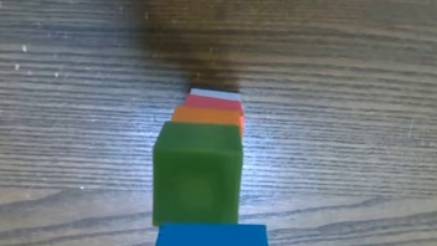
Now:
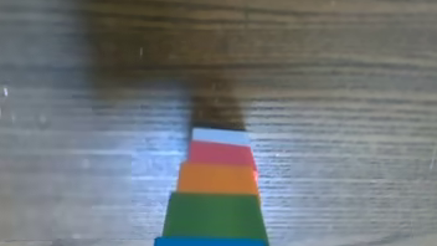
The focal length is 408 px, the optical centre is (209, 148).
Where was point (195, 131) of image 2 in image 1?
[192, 91]
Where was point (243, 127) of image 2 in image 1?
[237, 89]
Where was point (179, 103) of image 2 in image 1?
[179, 65]
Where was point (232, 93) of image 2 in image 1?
[228, 57]
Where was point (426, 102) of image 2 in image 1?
[405, 72]
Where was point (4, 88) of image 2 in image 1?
[23, 45]
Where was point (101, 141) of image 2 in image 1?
[107, 97]
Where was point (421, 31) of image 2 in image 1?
[401, 6]
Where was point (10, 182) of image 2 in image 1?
[24, 132]
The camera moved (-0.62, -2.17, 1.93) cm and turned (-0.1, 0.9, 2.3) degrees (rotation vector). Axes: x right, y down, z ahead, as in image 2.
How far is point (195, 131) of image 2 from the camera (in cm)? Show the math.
Same point in image 1: (192, 91)
Lens distortion: small
Without the rotation = (192, 91) rotated by (0.1, -0.9, -2.3) degrees = (183, 91)
Disparity in y = 91 - 131 = -40 px
Pixels from centre = 91 - 148 = -57 px
Depth = (focal length · move down - pixels from centre · move ahead) / disparity = (408 · (-2.17) - (-57) · 1.93) / (-40) = (-885.36 - (-110.01)) / (-40) = -775.35 / (-40) = 19.4 cm
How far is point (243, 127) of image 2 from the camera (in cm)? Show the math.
Same point in image 1: (237, 89)
Lens distortion: small
Without the rotation = (237, 89) rotated by (0.1, -0.9, -2.3) degrees = (228, 87)
Disparity in y = 87 - 127 = -40 px
Pixels from centre = 87 - 148 = -61 px
Depth = (focal length · move down - pixels from centre · move ahead) / disparity = (408 · (-2.17) - (-61) · 1.93) / (-40) = (-885.36 - (-117.73)) / (-40) = -767.63 / (-40) = 19.2 cm
